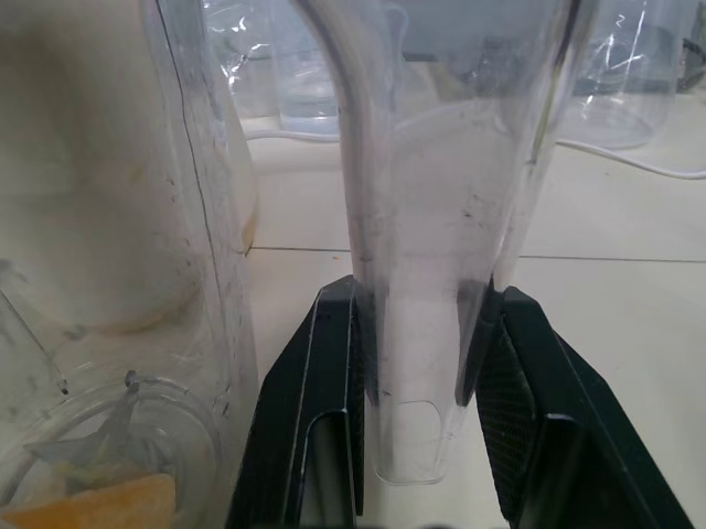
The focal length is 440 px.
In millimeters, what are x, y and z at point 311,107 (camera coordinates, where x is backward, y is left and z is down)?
(-402, 34, -145)

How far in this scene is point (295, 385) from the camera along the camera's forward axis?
0.207ft

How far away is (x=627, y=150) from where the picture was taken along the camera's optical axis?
0.343m

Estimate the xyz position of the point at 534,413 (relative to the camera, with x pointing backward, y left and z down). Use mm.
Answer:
(-60, -26, 21)

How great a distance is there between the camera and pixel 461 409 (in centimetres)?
8.8

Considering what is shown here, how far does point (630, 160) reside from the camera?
32.9 centimetres

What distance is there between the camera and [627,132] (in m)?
0.364

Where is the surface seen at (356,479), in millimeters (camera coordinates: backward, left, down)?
(-65, -1, 33)

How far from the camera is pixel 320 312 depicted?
7.5cm

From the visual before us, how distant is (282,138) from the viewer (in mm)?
368

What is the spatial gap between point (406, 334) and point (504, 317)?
16 mm

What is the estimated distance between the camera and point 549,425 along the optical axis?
0.059m

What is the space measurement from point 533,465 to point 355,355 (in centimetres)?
3.0

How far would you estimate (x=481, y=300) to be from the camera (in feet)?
0.229
